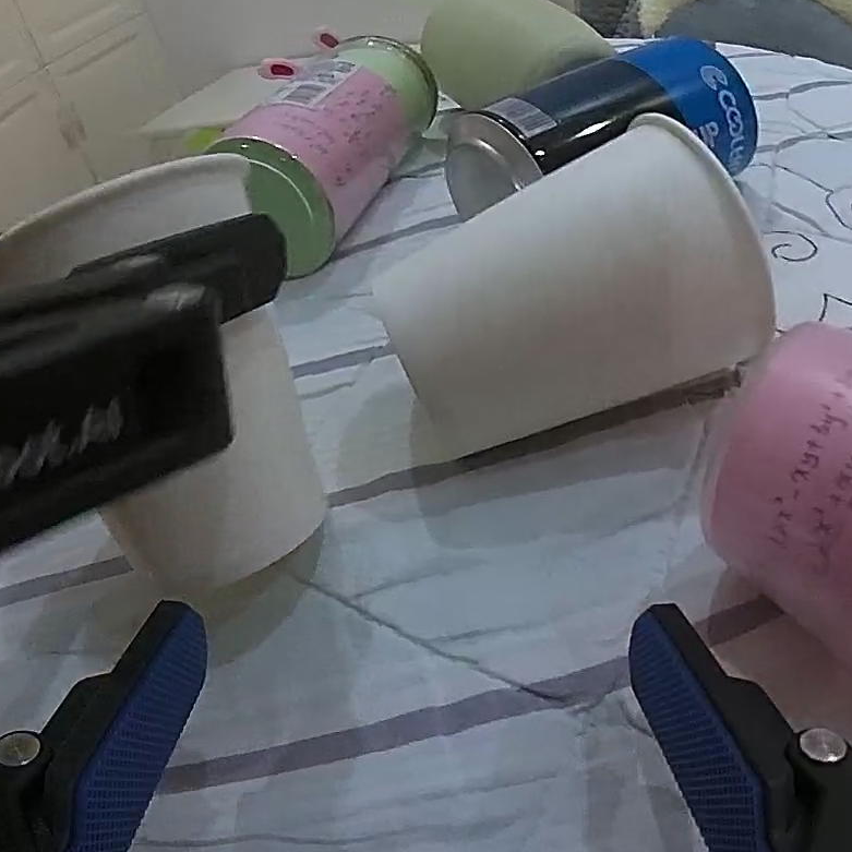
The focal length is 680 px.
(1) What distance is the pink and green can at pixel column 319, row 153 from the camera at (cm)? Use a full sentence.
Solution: The distance from the camera to the pink and green can at pixel column 319, row 153 is 23.7 centimetres.
